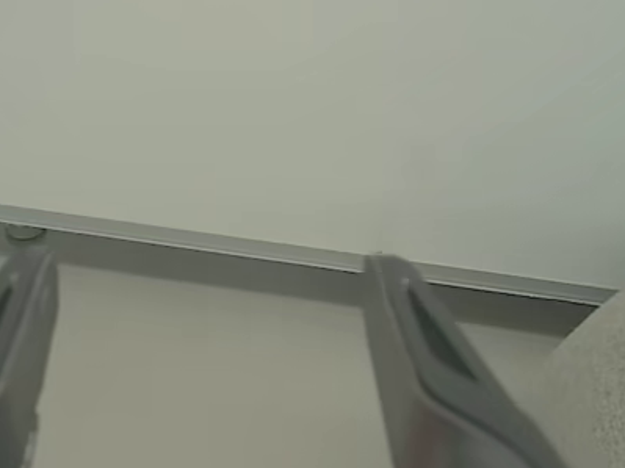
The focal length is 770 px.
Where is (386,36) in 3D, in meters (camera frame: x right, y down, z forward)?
(0.048, -0.132, 0.529)

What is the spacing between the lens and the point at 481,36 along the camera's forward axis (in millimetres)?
529

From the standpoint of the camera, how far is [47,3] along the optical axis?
1.692ft

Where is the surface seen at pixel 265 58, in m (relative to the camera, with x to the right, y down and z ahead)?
(-0.033, -0.123, 0.542)

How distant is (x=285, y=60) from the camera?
1.775 feet

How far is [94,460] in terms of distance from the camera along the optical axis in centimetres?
55.5

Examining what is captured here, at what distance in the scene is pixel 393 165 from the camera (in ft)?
1.955

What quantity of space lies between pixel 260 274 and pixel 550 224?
0.837 feet

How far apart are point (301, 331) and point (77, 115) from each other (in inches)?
10.61

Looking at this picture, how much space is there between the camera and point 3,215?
2.107ft

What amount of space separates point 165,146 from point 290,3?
0.497ft

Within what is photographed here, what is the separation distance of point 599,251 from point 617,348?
0.342m

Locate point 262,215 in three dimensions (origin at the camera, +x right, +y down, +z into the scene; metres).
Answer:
(-0.041, -0.015, 0.632)

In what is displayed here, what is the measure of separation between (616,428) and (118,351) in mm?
438

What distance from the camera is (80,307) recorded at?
66.9 centimetres

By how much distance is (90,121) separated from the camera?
1.897ft

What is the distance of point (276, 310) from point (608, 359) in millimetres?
407

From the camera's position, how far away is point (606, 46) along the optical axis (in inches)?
20.92
